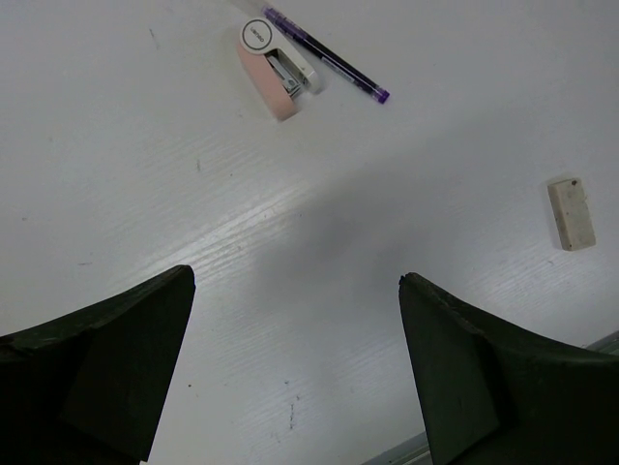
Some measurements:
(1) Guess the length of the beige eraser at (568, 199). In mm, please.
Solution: about 53 mm
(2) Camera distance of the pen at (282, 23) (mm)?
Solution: about 284 mm
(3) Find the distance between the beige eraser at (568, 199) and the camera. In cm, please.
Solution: about 29.0 cm
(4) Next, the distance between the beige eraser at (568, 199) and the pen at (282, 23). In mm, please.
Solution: about 256 mm
